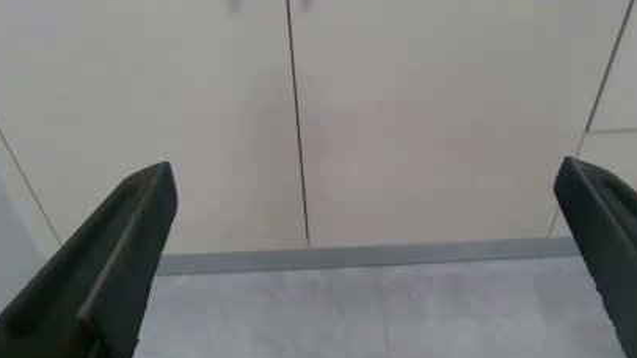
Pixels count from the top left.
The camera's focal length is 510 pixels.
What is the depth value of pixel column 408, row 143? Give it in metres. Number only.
0.723
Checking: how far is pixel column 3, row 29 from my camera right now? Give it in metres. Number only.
0.587
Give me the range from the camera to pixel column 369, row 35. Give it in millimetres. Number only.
610
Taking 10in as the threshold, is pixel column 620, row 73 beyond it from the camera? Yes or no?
Yes
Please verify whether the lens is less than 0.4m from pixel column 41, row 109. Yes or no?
No
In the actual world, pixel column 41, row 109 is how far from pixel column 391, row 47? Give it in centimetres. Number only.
45.0
